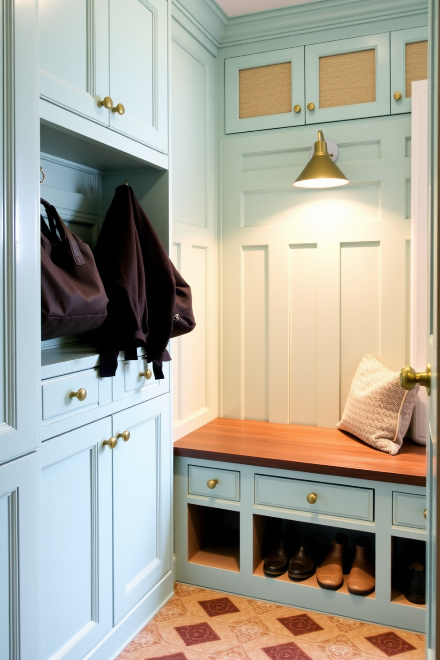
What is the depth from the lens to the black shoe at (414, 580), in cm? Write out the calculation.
Edge pixels: (415, 562), (414, 603)
Physical size parallel to the image plane ~ 15.0 cm
Size in the image = sqrt((415 - 414)**2 + (603 - 562)**2) = 41 px
Focal length ~ 560 px
Depth = focal length * physical size / size in the image = 560 * 15.0 / 41 = 204.9 cm
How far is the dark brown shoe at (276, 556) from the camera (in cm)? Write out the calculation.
Edge pixels: (281, 536), (275, 576)
Physical size parallel to the image plane ~ 16.1 cm
Size in the image = sqrt((281 - 275)**2 + (576 - 536)**2) = 40 px
Depth = focal length * physical size / size in the image = 560 * 16.1 / 40 = 225.4 cm
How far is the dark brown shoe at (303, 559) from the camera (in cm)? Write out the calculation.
Edge pixels: (303, 538), (302, 580)
Physical size parallel to the image plane ~ 16.4 cm
Size in the image = sqrt((303 - 302)**2 + (580 - 538)**2) = 42 px
Depth = focal length * physical size / size in the image = 560 * 16.4 / 42 = 218.7 cm
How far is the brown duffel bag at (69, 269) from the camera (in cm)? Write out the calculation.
Edge pixels: (43, 198), (45, 340)
Physical size parallel to the image plane ~ 37.5 cm
Size in the image = sqrt((45 - 43)**2 + (340 - 198)**2) = 142 px
Depth = focal length * physical size / size in the image = 560 * 37.5 / 142 = 147.9 cm
